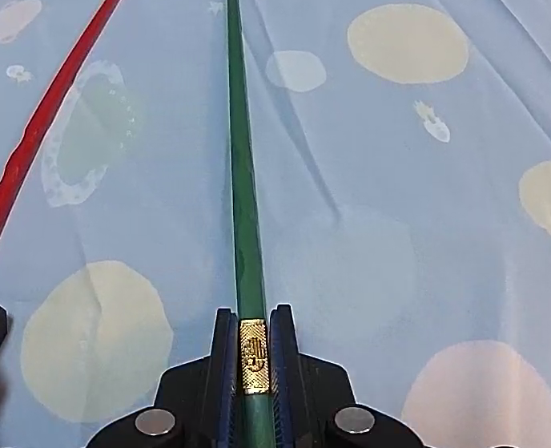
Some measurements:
Q1. depth from camera for point column 149, row 236
Report lengths in inches.
A1. 5.8 inches or so.

Q2. depth from camera for point column 252, row 357
Report lengths in inches.
A2. 4.8 inches or so.

Q3. depth from camera for point column 268, row 20
Report lengths in inches.
A3. 7.9 inches or so.

Q4. depth from camera for point column 110, row 3
Report lengths in inches.
A4. 8.6 inches or so.

